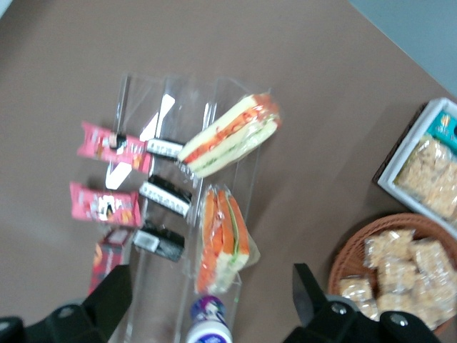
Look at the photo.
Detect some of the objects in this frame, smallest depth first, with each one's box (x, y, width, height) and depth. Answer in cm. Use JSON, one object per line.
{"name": "wrapped sandwich", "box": [177, 94, 104, 83], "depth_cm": 29.2}
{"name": "wrapped sandwich", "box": [195, 187, 64, 107], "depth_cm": 29.7}
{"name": "white purple bottle", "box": [186, 296, 47, 47], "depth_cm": 35.9}
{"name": "red box", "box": [89, 229, 45, 65], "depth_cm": 42.2}
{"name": "pink snack package", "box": [77, 121, 75, 53], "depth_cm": 45.0}
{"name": "pink snack package", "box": [70, 182, 72, 45], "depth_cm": 45.8}
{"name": "clear snack bag", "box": [395, 134, 62, 88], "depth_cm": 51.7}
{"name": "clear plastic tray", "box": [106, 74, 155, 269], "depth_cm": 52.1}
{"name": "clear snack bag", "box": [376, 292, 37, 22], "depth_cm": 52.6}
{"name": "clear snack bag", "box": [412, 274, 45, 52], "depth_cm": 52.8}
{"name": "clear snack bag", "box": [378, 257, 39, 37], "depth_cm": 53.1}
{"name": "clear snack bag", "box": [409, 238, 48, 46], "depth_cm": 53.6}
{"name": "white rectangular tray", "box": [378, 98, 79, 141], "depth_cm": 53.7}
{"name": "clear snack bag", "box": [339, 275, 34, 27], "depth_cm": 53.7}
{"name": "clear snack bag", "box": [364, 228, 51, 41], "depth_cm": 54.8}
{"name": "brown woven basket", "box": [328, 214, 129, 120], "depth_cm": 55.1}

